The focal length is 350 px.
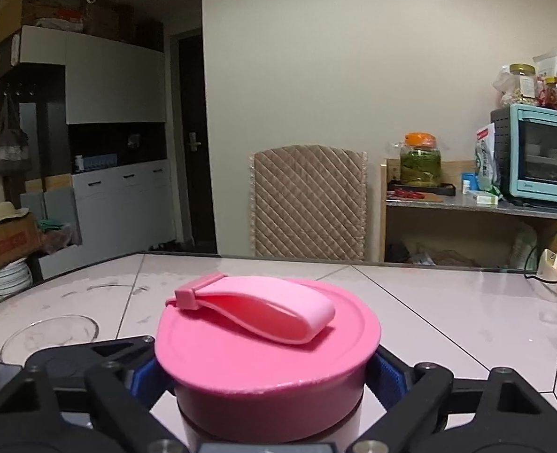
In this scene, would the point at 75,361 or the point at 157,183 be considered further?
the point at 157,183

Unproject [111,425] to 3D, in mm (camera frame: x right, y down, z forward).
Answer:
(-35, 40, 58)

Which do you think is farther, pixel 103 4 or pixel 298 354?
pixel 103 4

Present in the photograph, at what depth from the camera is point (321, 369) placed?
0.098m

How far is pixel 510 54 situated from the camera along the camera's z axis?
3.216ft

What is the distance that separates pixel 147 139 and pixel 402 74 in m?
2.483

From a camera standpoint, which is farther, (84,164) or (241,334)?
(84,164)

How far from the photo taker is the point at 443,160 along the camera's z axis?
1149 mm

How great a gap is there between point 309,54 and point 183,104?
2.148 metres

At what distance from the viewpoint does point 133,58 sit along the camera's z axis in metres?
2.506

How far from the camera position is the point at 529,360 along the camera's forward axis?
0.909ft

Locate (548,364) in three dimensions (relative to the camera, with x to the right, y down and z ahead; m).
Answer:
(0.285, 0.133, 0.261)

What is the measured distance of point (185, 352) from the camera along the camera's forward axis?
106 mm

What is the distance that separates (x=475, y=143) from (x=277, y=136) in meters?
0.758

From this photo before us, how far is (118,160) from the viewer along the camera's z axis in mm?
2744

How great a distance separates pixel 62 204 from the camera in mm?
2102

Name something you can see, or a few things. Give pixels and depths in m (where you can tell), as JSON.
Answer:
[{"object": "pale tiled table", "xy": [455, 316], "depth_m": 0.389}, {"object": "clear glass dish", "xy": [48, 336]}, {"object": "chair", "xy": [309, 203], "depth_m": 1.219}, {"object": "pink cap", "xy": [267, 347], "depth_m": 0.110}]

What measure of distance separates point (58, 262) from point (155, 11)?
223.9 centimetres
